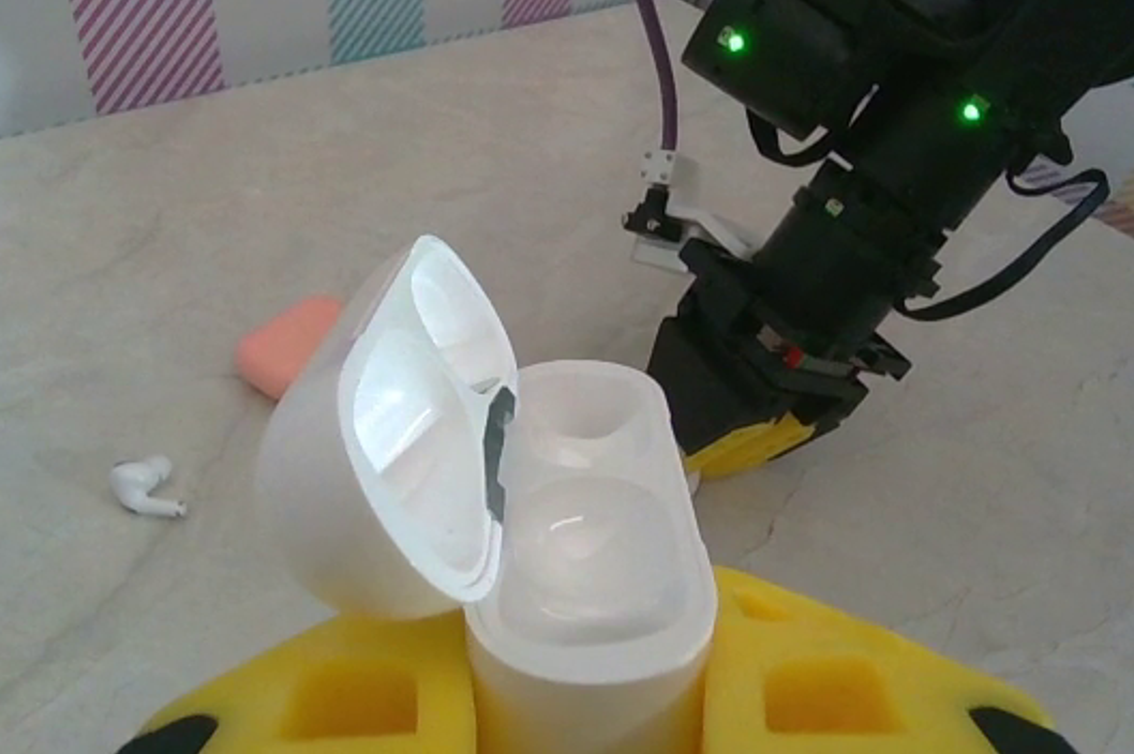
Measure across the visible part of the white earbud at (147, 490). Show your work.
Real size ≈ 2.1 cm
Edge pixels: (147, 459), (147, 513)
Apparent size = 513 - 459 = 54 px
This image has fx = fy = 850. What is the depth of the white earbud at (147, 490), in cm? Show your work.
Depth = focal length · real size / apparent size = 850 · 2.1 / 54 = 33.1 cm
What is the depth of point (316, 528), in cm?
5.9
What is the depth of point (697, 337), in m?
0.343
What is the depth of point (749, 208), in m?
0.578
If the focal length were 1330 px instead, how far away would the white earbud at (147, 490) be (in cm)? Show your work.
Depth = focal length · real size / apparent size = 1330 · 2.1 / 54 = 51.7 cm
